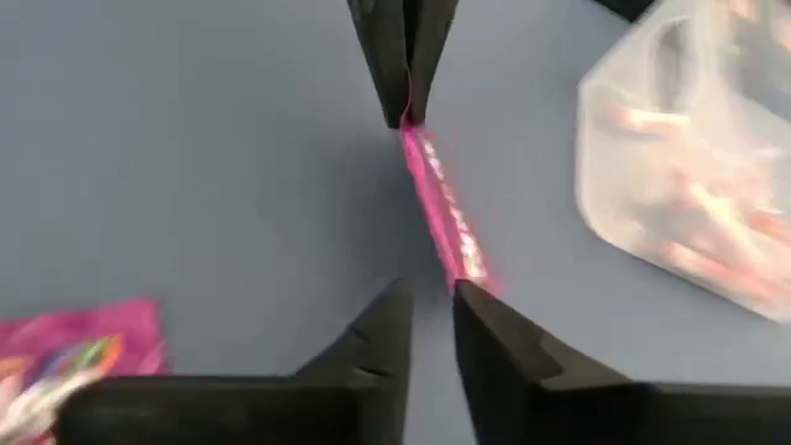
To grab the magenta packet at x=69, y=347, do I steer left or right?

left

distance camera the magenta packet at x=69, y=347
[cm] Roughly is fine. Just the number.

10

